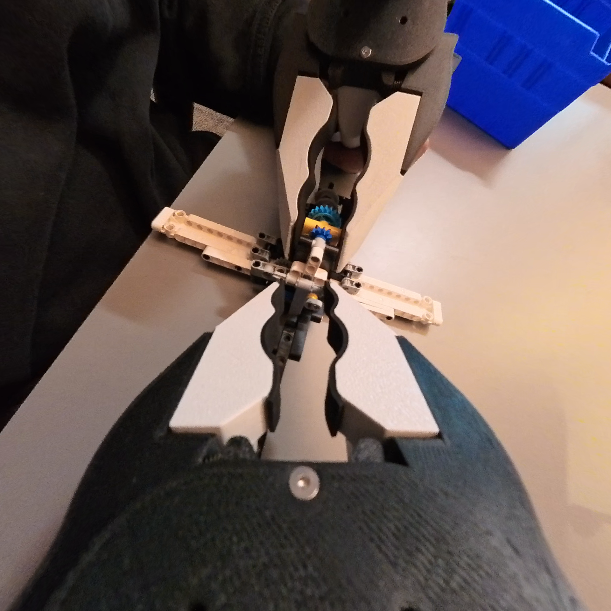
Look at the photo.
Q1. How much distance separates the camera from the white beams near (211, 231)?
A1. Somewhere near 196 mm.

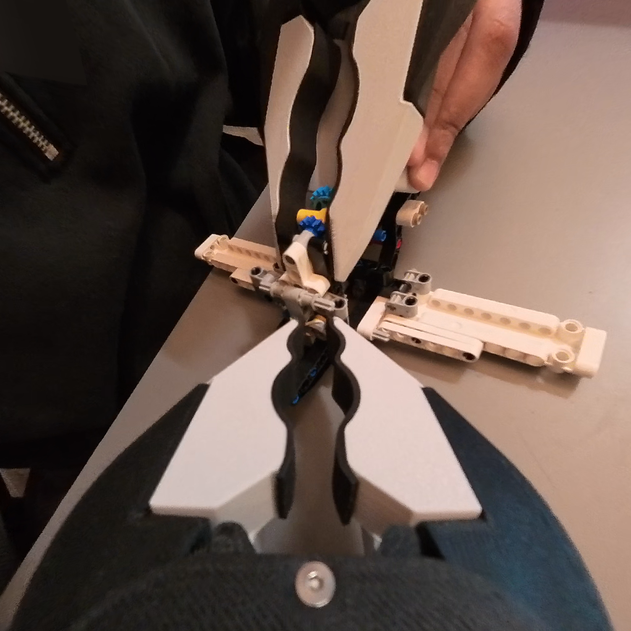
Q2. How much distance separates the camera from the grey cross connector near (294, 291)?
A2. Somewhere near 145 mm.

